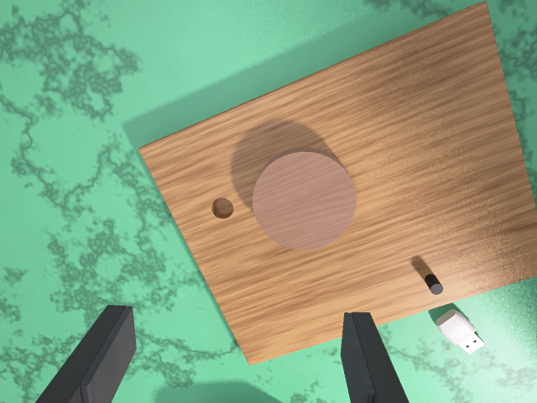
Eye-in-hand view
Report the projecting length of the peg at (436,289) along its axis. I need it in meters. 0.01 m
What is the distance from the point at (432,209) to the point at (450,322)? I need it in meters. 0.07 m
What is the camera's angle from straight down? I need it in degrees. 19°
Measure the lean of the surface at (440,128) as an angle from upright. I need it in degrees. 90°
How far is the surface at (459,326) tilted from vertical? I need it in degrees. 88°
